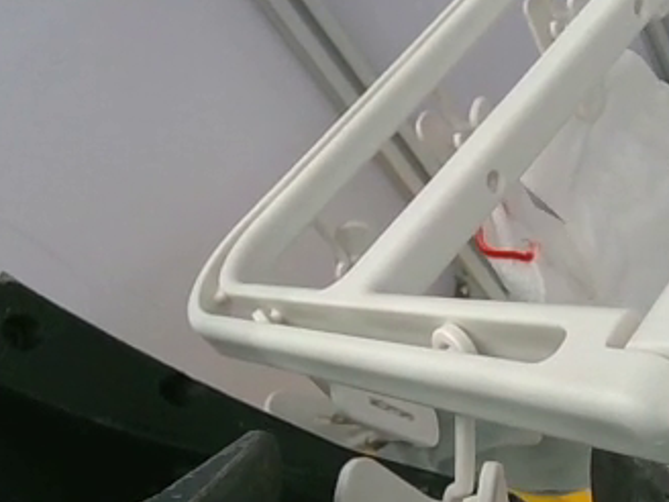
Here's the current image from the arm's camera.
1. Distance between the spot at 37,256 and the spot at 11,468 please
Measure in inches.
About 20.3 in
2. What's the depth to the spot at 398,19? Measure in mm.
About 715 mm
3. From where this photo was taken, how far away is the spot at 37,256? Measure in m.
About 0.646 m
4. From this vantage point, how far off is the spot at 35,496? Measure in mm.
About 157 mm
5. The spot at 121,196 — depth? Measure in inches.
About 26.0 in
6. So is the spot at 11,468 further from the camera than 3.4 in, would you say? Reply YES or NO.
YES
